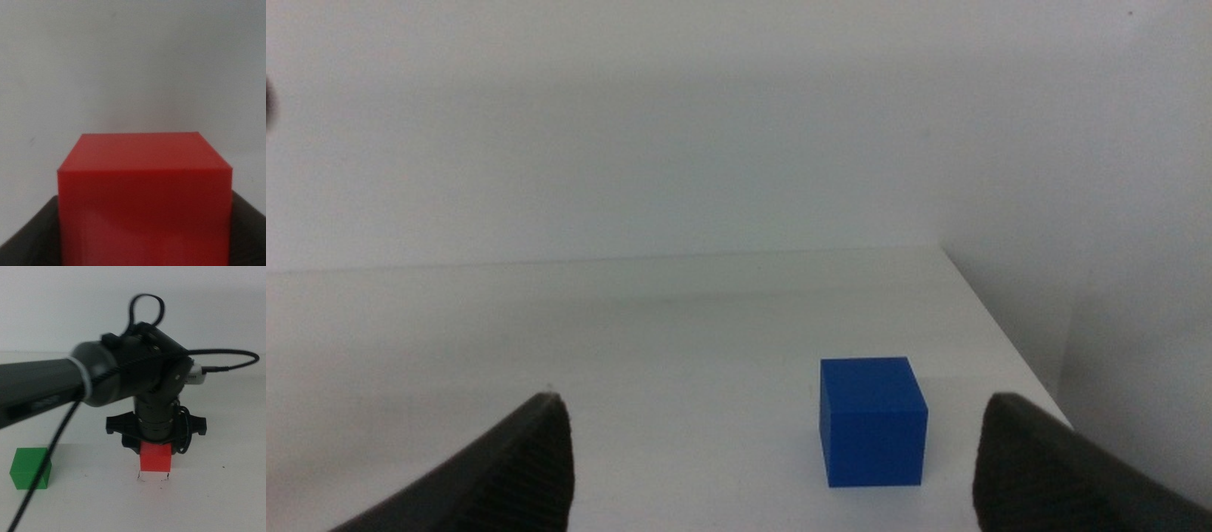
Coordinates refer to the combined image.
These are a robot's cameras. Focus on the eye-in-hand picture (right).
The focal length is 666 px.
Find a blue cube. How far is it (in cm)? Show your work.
Pixel: (873, 421)
Endpoints: (874, 358), (874, 485)
Apparent span = 485 - 358 = 127 px
Actual span ≈ 6.8 cm
Distance = focal length * actual span / apparent span = 666 * 6.8 / 127 = 35.7 cm
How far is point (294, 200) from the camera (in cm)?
62.9
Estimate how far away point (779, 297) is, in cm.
57.6
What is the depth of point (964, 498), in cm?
35.5
